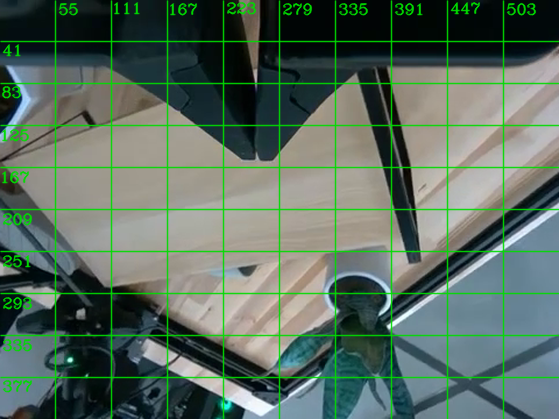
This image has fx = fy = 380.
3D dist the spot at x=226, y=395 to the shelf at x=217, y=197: 68 centimeters.
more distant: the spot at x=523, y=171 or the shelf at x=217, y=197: The spot at x=523, y=171.
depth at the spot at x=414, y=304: 58 centimeters.
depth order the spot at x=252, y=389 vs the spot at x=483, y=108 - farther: The spot at x=252, y=389.
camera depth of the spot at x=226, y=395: 89 centimeters.
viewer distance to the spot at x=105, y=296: 60 centimeters.
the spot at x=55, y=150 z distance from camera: 39 centimeters.
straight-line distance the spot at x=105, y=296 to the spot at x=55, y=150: 30 centimeters.
